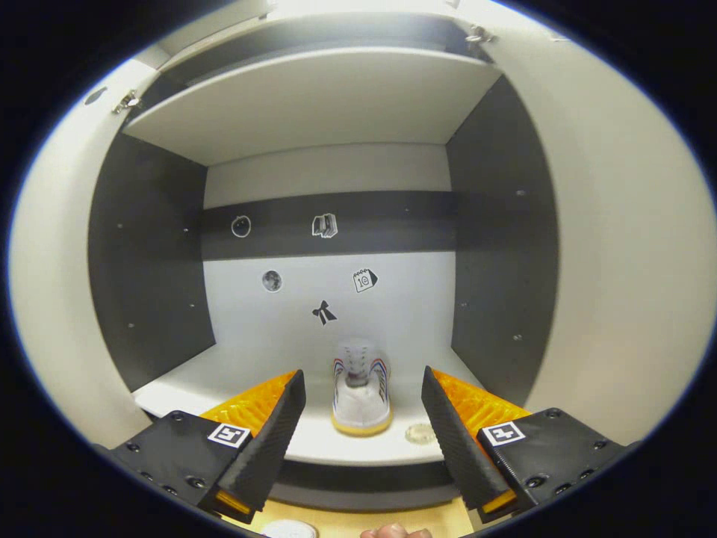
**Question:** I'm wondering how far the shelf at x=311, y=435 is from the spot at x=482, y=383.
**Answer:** Straight line: 22.0 cm.

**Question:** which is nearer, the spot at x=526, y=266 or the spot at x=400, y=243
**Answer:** It's the spot at x=526, y=266.

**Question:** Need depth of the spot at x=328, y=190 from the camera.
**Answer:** The camera is 39.7 cm from the spot at x=328, y=190.

